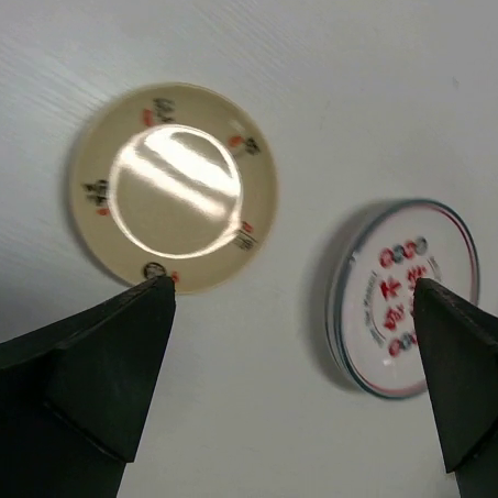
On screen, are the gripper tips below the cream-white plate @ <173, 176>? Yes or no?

yes

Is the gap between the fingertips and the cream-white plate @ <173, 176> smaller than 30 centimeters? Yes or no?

yes

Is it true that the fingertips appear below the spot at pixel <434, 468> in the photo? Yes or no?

no

